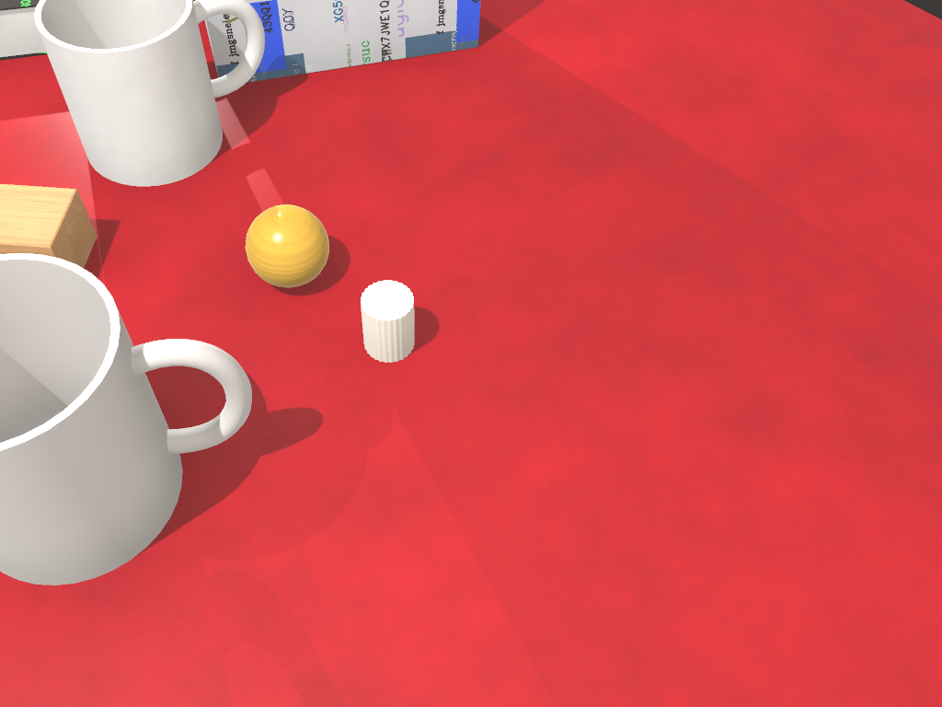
Estimate the camera's range to the ball at [287, 246].
1: 0.413 metres 2: 0.056 metres 3: 0.212 metres 4: 0.109 metres
1
which is nearer, the mug at [101, 444] or the cap at [388, 320]
1: the mug 2: the cap
1
Depth reading at pixel [27, 0]?
1: 0.369 metres 2: 0.739 metres 3: 1.045 metres 4: 0.522 metres
4
Where along the depth axis is pixel [10, 436], counting from the camera?
1: 0.246 metres 2: 0.381 metres
2
Pixel [246, 63] and pixel [87, 69]: which of them is farther from the lens?
1: pixel [87, 69] 2: pixel [246, 63]
2
Find the depth of pixel [143, 472].
1: 0.204 metres 2: 0.334 metres
2
